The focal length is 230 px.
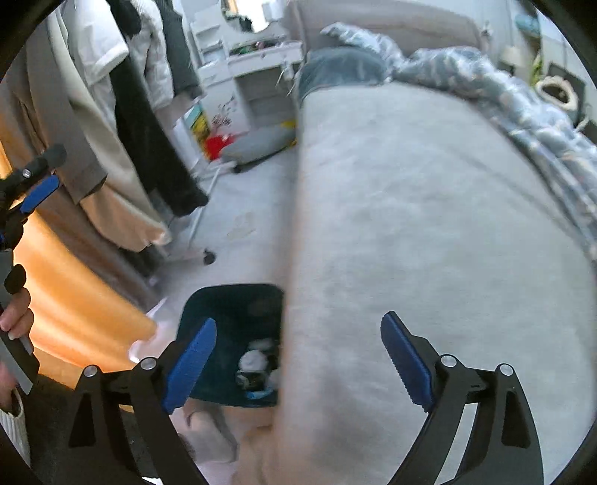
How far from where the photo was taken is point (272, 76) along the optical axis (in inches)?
51.05

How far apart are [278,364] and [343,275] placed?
0.442 meters

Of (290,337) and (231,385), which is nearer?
(290,337)

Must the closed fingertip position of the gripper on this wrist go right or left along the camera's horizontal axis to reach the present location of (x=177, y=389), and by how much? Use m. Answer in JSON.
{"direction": "left", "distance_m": 0.044}

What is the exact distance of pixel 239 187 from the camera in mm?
1148

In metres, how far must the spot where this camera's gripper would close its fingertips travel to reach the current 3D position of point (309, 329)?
0.071

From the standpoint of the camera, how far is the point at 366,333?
0.166 metres

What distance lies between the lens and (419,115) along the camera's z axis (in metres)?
0.432

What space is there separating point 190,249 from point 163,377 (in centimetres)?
95.7

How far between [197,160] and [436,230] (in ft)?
4.589

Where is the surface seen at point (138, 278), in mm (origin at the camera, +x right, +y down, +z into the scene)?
(-556, 95, 657)

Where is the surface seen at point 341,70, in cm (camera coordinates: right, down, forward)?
(17.9, -75.4, 72.4)

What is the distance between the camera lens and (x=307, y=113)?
1.893 ft

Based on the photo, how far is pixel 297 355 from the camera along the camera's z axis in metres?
0.184

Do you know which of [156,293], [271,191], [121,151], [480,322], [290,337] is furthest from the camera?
[271,191]

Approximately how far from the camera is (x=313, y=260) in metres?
0.239

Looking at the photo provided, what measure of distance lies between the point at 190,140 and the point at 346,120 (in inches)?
42.25

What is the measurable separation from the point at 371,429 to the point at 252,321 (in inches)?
17.77

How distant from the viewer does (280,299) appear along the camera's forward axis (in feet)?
1.392

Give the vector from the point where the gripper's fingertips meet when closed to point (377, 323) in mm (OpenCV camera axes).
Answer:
(61, 21, 39)

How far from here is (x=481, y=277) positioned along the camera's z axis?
16.6 cm

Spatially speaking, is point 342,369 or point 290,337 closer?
point 342,369

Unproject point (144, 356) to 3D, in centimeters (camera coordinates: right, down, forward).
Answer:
(-55.7, 38.1, 63.2)

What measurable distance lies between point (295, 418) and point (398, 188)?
0.278m

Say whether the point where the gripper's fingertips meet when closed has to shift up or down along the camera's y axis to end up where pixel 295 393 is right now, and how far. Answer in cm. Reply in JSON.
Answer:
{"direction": "down", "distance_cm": 7.9}

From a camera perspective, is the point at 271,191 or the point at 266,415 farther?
the point at 271,191

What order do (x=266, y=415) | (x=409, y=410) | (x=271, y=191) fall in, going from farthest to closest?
(x=271, y=191)
(x=266, y=415)
(x=409, y=410)
